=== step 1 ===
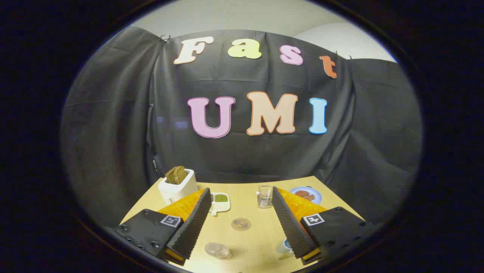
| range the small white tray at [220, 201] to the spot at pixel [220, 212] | 6.9 cm |
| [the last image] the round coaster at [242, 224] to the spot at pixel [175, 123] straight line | 79.2 cm |
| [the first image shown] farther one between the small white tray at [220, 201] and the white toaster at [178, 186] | the small white tray |
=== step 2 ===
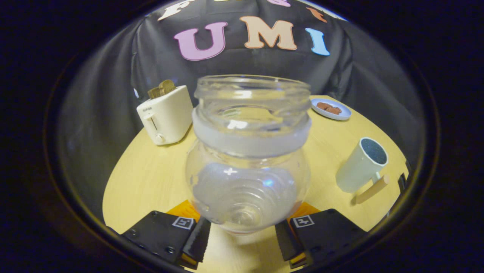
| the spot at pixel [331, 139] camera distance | 31.3 cm |
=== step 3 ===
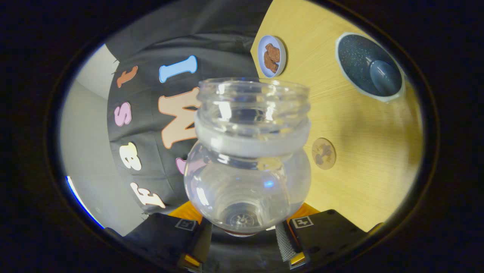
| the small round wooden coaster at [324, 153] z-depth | 28.3 cm |
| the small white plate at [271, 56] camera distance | 33.3 cm |
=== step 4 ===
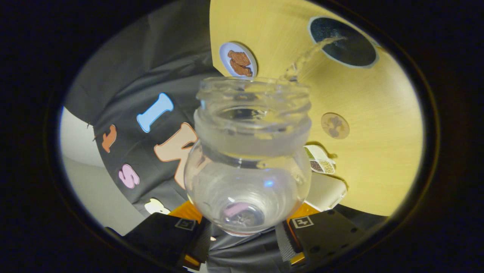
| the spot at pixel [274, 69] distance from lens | 30.5 cm |
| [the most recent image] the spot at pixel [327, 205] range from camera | 29.0 cm |
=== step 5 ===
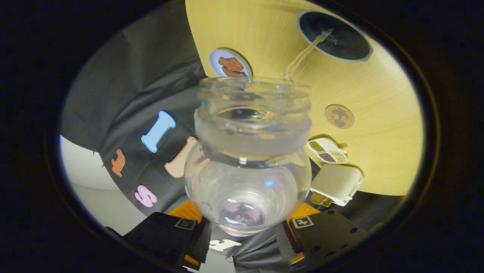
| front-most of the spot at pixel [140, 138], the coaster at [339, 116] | the coaster at [339, 116] |
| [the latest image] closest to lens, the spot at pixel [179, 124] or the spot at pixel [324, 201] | the spot at pixel [324, 201] |
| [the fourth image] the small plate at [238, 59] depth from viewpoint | 33.3 cm |
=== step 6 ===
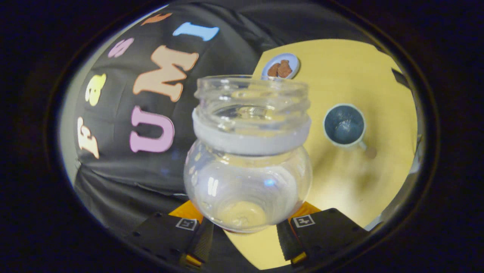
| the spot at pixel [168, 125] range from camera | 62.2 cm |
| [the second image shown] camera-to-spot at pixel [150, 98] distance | 29.8 cm |
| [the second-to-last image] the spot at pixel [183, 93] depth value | 66.5 cm |
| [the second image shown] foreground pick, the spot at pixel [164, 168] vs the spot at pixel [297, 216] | the spot at pixel [297, 216] |
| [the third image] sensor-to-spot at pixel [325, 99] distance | 23.7 cm |
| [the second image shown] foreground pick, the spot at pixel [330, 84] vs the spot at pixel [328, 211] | the spot at pixel [328, 211] |
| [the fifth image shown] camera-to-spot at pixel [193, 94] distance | 66.9 cm |
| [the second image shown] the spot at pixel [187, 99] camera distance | 40.6 cm |
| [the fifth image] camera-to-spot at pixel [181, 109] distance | 67.1 cm |
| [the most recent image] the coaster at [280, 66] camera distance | 40.1 cm |
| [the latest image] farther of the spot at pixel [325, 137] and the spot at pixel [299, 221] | the spot at pixel [325, 137] |
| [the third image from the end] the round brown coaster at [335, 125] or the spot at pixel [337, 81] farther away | the round brown coaster at [335, 125] |
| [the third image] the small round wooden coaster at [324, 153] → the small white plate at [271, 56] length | 40.4 cm |
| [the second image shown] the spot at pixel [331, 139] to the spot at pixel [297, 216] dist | 33.2 cm |
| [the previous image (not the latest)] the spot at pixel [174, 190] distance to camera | 65.3 cm |
